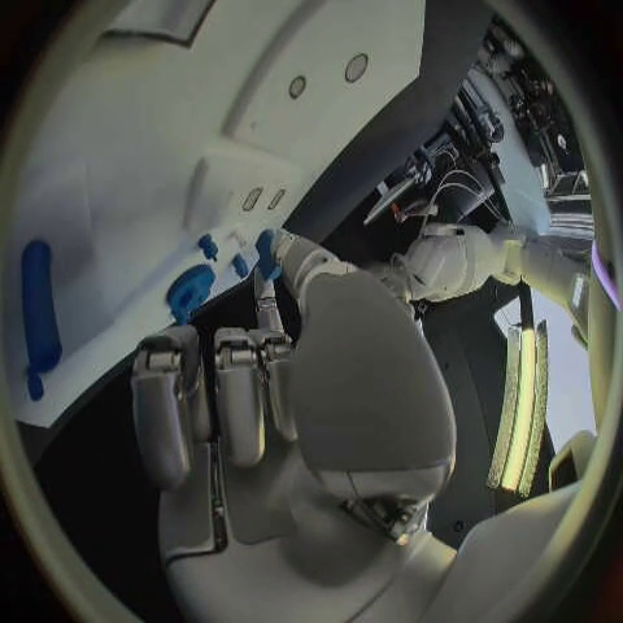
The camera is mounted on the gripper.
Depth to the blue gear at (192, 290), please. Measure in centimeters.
The depth is 17 centimeters.

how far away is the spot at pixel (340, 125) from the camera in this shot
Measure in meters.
The spot at pixel (340, 125) sits about 0.13 meters away.

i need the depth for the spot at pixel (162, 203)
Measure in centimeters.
Approximately 8 centimeters.

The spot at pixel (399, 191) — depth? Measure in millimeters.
Around 1168 millimeters.

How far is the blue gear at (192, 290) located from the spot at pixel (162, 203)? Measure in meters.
Straight line: 0.11 meters.

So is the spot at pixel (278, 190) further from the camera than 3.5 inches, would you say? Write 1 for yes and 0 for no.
1

